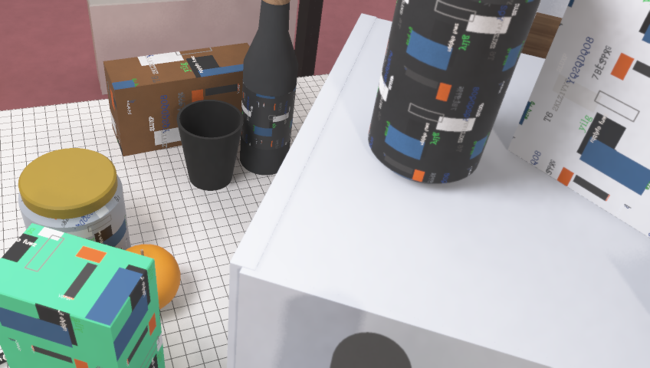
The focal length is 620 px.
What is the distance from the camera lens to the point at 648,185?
316 millimetres

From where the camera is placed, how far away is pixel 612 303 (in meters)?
0.29

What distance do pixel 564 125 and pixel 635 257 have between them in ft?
0.26

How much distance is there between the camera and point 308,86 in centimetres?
89.6

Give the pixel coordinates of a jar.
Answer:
(75,196)

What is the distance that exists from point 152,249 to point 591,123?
39.4cm

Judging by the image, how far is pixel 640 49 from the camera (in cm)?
29.1

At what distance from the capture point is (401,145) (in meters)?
0.32

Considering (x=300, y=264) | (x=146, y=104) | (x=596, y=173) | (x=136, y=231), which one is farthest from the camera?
(x=146, y=104)

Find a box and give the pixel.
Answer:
(166, 90)

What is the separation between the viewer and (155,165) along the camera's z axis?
0.73m

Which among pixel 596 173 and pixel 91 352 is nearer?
pixel 596 173

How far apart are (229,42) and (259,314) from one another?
6.221 feet

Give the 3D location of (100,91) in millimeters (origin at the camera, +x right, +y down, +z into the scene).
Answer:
(-750, -309, 2059)

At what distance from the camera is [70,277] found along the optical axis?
0.40 meters

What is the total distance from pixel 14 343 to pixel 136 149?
0.35 metres

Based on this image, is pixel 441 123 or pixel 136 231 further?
pixel 136 231

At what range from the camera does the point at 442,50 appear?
279 mm

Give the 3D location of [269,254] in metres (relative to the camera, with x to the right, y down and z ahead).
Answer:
(-0.026, 0.033, 0.288)

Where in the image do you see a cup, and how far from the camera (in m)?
(210, 152), 0.662 m
